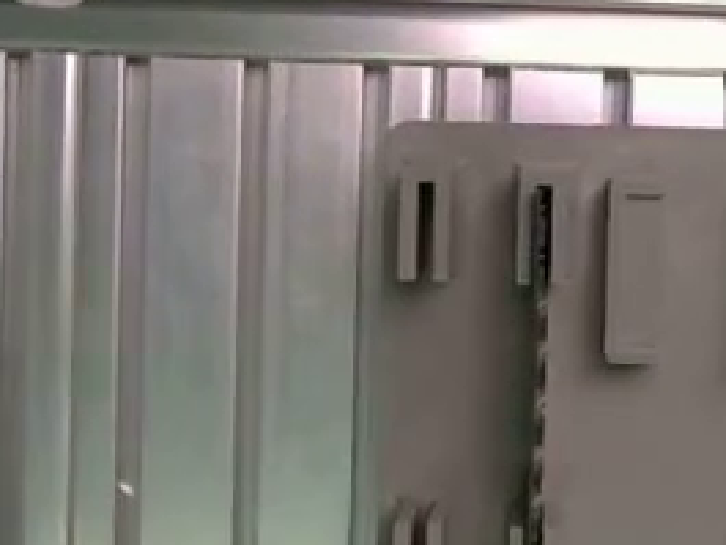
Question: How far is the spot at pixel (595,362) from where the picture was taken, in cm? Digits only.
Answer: 35

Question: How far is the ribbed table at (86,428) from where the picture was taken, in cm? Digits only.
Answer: 39

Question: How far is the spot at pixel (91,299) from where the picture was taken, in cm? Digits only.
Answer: 38

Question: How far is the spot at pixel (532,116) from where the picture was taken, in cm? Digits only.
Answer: 35

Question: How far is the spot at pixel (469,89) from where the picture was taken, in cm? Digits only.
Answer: 35

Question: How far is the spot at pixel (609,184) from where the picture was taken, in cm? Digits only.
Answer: 33

